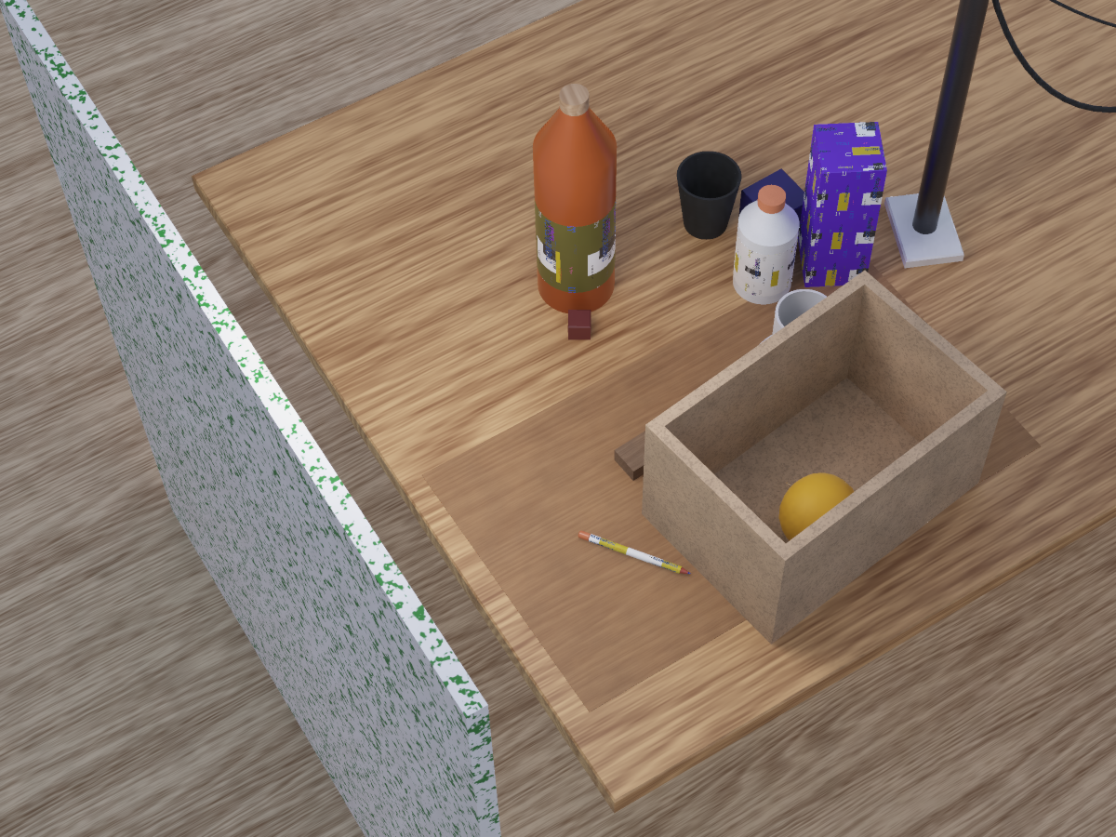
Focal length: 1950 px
For the bottle at (765, 247), the width is six centimetres.
The straight-line distance between the cup at (708, 192) and the bottle at (765, 247) is seventeen centimetres.
The cube at (579, 325) appears at a camera distance of two hundred seventeen centimetres.
